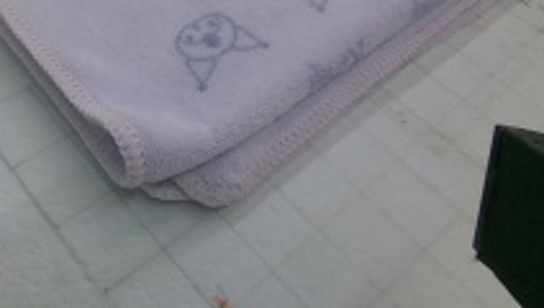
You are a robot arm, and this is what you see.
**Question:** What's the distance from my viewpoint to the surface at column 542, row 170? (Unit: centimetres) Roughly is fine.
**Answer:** 9 cm

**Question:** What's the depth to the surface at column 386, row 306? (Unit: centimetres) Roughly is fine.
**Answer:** 16 cm

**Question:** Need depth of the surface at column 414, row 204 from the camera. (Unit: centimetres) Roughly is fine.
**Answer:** 18 cm

